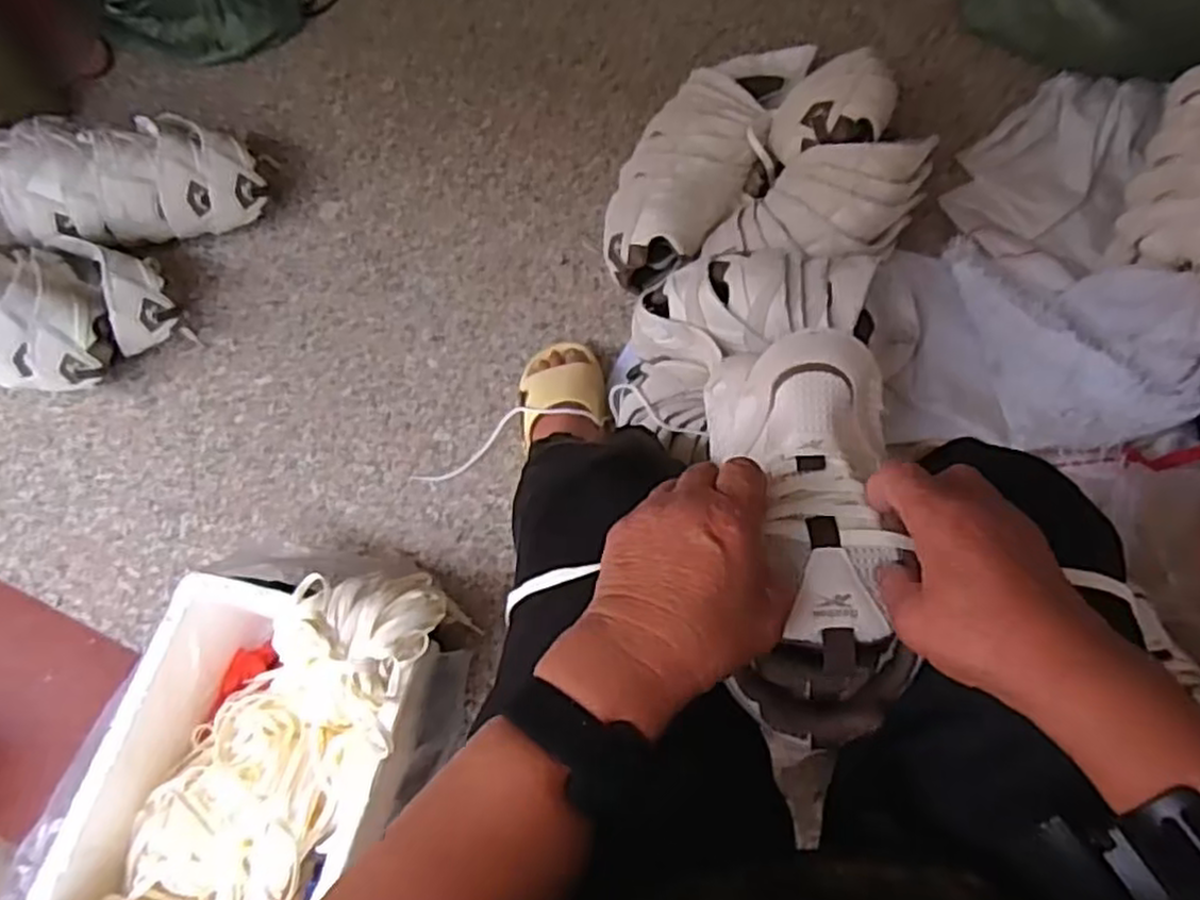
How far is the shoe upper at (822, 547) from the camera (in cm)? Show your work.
Opposite edges: (791, 333), (838, 746)
Actual span ~ 23.6 cm
Span in pixels = sqrt((838 - 791)**2 + (746 - 333)**2) = 416 px
Focal length ~ 780 px
Depth = focal length * actual span / span in pixels = 780 * 23.6 / 416 = 44.2 cm
